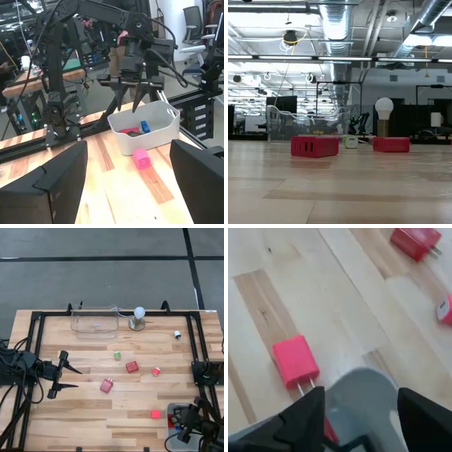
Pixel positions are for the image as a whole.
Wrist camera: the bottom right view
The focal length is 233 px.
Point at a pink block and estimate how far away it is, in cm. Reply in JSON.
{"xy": [296, 361], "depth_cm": 21.0}
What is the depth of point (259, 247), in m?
0.290
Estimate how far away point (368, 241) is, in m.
0.330
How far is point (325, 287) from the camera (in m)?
0.285
